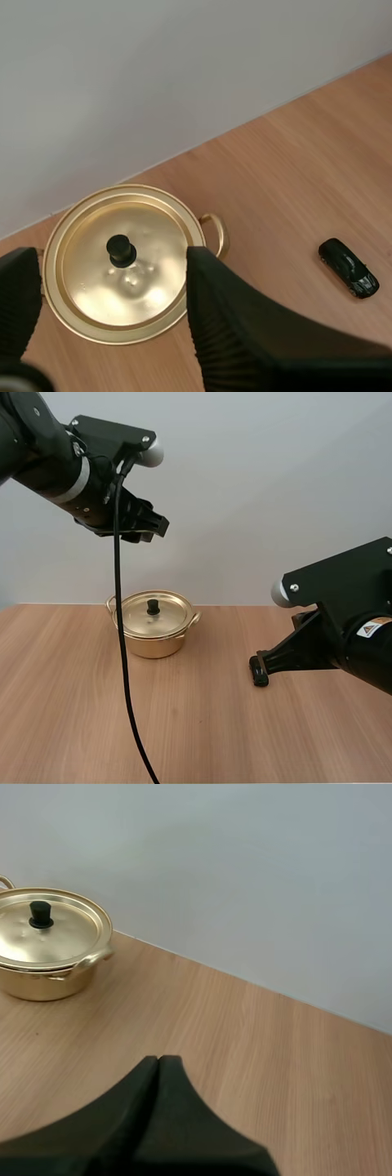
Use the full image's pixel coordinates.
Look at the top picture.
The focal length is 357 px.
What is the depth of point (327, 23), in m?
0.45
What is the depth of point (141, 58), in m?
0.36
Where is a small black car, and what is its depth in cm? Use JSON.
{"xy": [349, 268], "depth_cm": 37.5}
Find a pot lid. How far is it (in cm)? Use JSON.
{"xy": [148, 273], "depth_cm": 34.7}
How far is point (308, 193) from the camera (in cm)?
45.4
